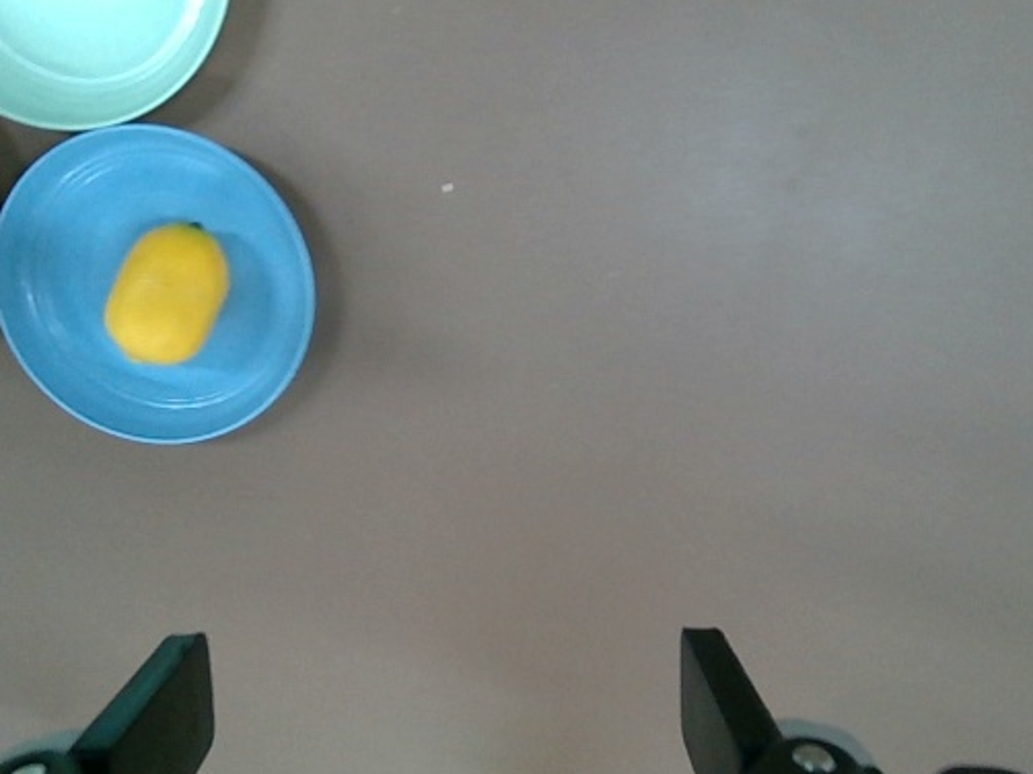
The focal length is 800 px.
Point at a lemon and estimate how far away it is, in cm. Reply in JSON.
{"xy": [167, 291], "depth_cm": 44.7}
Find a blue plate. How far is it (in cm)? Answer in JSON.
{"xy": [64, 252], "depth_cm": 48.8}
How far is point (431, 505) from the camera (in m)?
0.54
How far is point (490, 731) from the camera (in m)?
0.59
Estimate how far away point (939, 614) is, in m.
0.56
